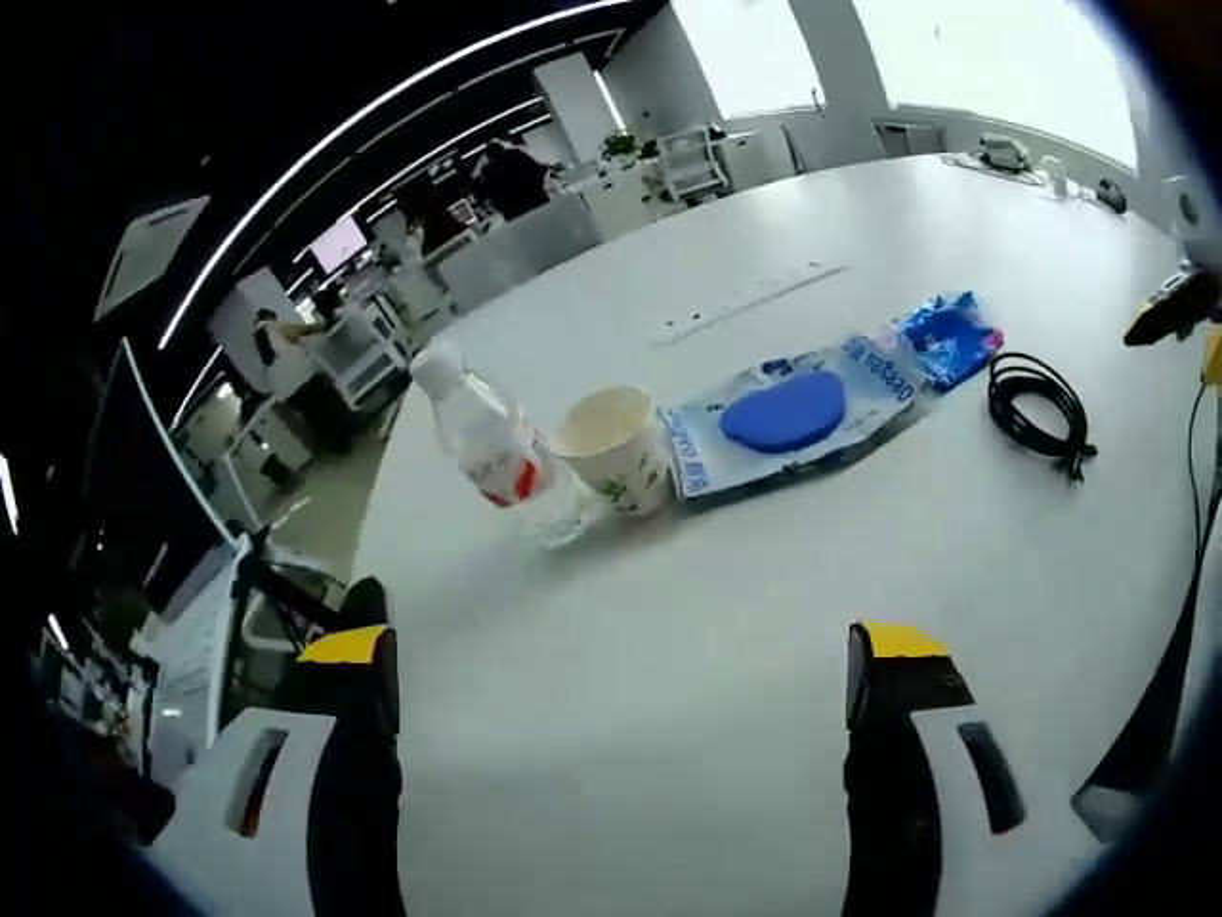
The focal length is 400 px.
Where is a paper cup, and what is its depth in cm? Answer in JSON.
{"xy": [615, 451], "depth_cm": 25.0}
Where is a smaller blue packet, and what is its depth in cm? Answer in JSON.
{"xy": [944, 335], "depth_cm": 28.0}
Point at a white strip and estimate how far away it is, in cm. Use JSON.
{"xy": [749, 304], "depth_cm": 45.7}
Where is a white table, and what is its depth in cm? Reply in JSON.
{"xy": [631, 707], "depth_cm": 20.4}
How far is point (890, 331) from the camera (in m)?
0.281
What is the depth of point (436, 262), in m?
2.128
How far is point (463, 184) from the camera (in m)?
2.453
